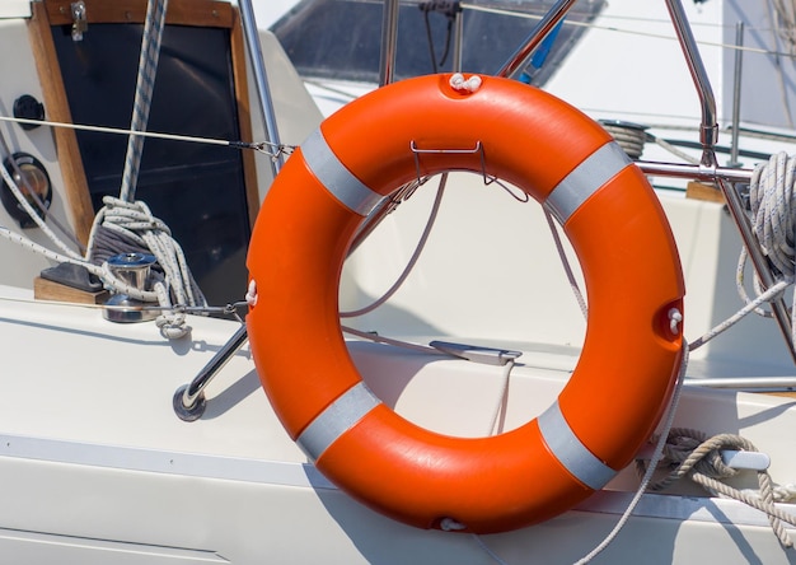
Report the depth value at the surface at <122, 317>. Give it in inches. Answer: 106.5 in
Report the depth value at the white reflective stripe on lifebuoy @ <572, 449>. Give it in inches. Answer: 93.6 in
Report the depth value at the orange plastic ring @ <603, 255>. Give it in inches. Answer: 93.8 in
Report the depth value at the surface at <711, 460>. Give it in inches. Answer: 96.2 in
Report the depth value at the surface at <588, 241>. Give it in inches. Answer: 94.3 in
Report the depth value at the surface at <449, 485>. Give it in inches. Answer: 94.1 in
